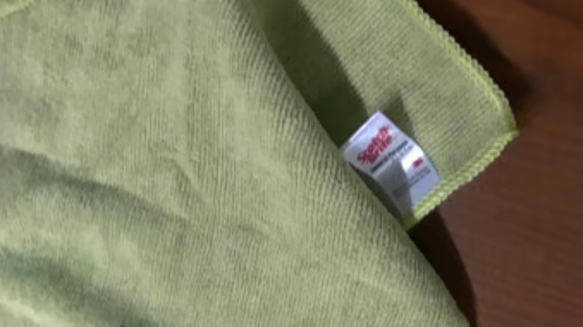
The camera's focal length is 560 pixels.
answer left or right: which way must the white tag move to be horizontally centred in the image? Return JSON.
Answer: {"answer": "left"}
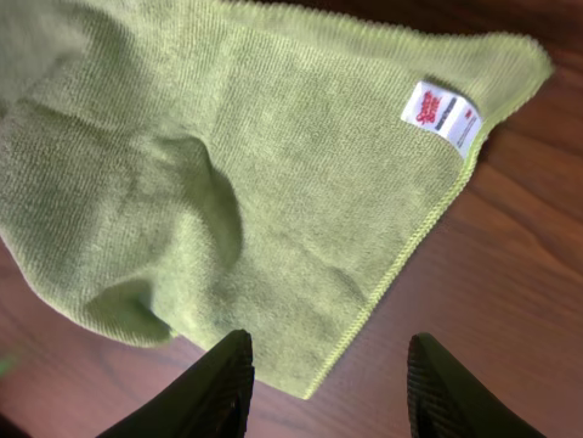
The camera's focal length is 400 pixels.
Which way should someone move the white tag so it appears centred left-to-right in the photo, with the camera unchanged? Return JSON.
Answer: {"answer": "left"}
